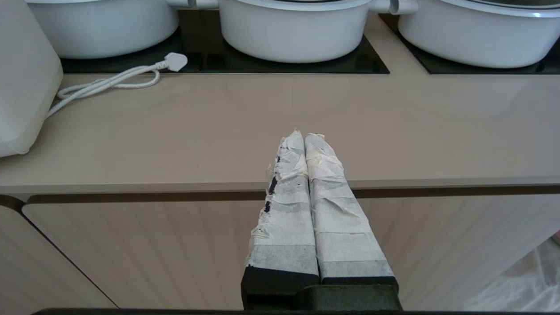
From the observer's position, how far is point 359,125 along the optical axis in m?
0.45

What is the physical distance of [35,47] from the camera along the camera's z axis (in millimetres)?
421

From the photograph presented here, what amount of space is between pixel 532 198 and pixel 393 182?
22.0 cm

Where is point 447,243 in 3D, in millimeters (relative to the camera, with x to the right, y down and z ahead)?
(286, 147, 488)

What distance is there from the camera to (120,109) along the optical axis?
1.521 feet

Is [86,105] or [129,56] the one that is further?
[129,56]

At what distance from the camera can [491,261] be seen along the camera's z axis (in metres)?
0.55

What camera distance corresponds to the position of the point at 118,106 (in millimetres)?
467

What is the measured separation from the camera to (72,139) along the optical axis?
41.4cm

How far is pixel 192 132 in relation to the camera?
1.407ft

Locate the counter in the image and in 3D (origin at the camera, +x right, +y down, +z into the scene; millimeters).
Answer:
(394, 130), at (177, -42, 445)

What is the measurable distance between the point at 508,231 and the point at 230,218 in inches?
17.82

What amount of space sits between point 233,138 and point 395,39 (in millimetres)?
502

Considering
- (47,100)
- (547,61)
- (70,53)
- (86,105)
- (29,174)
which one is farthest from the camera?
(547,61)

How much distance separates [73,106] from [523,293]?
3.576ft

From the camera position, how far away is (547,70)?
596 mm

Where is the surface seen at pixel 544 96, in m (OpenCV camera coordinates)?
(0.478, -0.110, 0.520)

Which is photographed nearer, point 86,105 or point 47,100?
point 47,100
